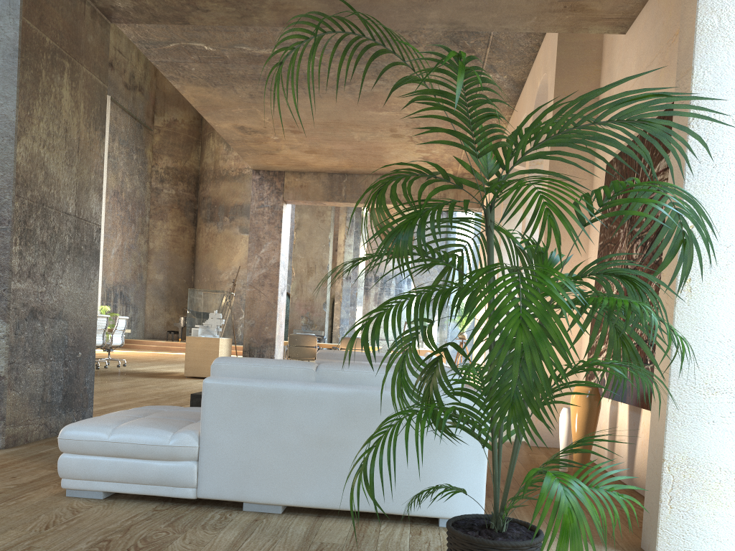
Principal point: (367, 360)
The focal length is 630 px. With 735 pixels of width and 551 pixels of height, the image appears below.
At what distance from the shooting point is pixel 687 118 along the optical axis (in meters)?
2.57

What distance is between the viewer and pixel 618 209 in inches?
176

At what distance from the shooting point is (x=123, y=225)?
23.6m

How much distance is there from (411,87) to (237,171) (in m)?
19.2

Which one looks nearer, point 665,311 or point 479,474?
point 665,311

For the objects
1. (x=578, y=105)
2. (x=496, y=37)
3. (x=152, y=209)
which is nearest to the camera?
(x=578, y=105)

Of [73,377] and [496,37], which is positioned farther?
[496,37]

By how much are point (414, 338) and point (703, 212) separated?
950 millimetres

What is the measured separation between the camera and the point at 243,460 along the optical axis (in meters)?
2.96

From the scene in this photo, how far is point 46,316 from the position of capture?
14.6 feet

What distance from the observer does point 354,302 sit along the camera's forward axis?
774 inches

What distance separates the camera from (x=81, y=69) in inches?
185

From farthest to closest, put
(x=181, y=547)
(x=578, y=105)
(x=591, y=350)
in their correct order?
(x=591, y=350) → (x=181, y=547) → (x=578, y=105)

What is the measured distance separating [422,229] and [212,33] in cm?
565

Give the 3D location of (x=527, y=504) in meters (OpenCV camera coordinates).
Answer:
(0.88, 0.78, 3.45)

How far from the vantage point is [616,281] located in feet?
5.76

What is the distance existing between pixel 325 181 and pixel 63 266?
7.55 metres

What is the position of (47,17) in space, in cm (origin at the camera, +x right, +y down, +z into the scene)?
(-215, -231, 424)

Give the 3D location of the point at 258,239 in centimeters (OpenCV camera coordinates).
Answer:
(-203, -225, 1168)

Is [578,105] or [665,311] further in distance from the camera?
[578,105]

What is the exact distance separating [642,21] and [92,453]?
14.7 feet

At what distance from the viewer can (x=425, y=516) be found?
2914mm

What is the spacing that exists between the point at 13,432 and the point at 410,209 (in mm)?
3424
